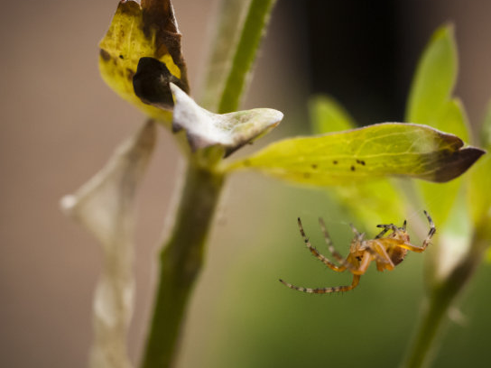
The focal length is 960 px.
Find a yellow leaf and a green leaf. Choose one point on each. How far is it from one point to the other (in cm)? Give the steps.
Yellow leaf: at (143, 41), depth: about 10.5 cm
Green leaf: at (365, 155), depth: about 11.3 cm
Offset across the image: about 2.8 cm
Depth offset = 11.3 - 10.5 = 0.8 cm
Distance = sqrt(offset across the image^2 + depth offset^2) = sqrt(2.8^2 + 0.8^2) = 2.9 cm
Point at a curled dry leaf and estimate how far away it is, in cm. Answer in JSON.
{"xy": [118, 258], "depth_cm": 13.2}
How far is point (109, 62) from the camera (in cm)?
11.1
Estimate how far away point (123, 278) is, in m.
0.132
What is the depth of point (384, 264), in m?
0.167
